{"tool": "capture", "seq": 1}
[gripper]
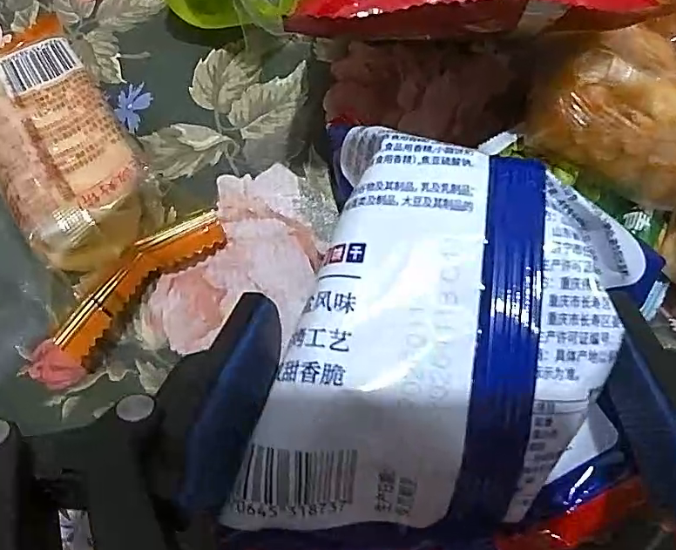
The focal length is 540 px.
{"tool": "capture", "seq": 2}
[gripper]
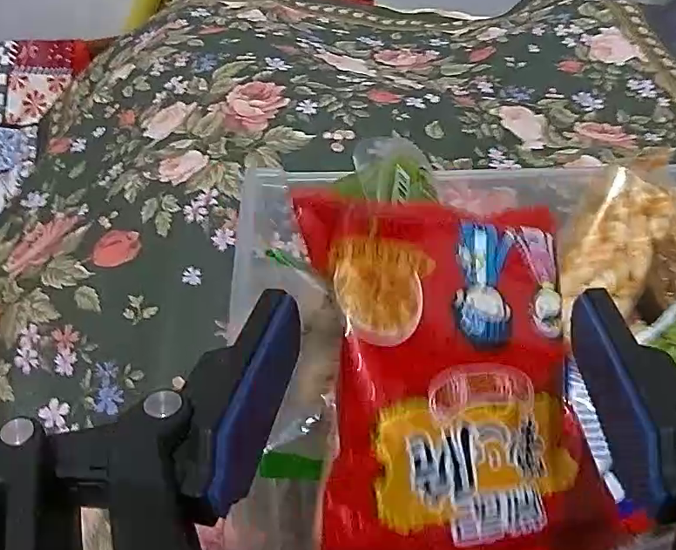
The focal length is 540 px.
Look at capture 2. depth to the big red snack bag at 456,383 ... 0.126 metres
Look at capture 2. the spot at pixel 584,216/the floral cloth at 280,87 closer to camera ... the spot at pixel 584,216
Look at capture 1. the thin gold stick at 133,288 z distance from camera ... 0.131 metres
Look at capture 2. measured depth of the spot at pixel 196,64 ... 0.399 metres
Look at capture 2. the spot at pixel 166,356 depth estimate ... 0.238 metres
